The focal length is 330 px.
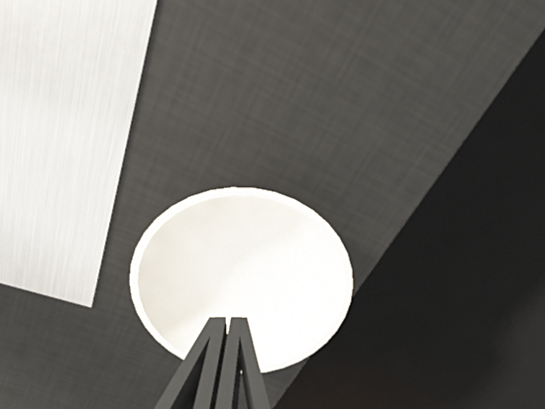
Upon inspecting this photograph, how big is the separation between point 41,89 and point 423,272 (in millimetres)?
471

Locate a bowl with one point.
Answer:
(243,273)

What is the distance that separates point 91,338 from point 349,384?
17.34 inches

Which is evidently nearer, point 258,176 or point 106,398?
point 258,176

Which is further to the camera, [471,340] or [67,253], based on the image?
[471,340]

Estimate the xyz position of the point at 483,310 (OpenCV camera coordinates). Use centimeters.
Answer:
(22.4, 11.3, 35.7)

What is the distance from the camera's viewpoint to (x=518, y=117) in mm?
425

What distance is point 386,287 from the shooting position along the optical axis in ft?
1.724

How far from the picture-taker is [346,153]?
148 millimetres

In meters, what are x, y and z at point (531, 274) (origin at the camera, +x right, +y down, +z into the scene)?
(0.252, 0.068, 0.326)

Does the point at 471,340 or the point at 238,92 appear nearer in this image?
the point at 238,92

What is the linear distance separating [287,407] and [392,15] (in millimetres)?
705

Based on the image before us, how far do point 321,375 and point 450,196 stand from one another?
0.374m

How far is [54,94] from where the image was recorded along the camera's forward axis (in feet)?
0.441

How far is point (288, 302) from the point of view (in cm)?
16.9

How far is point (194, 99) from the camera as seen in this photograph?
5.42 inches

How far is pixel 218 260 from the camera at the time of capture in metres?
0.162

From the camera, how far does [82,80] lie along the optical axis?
5.22 inches
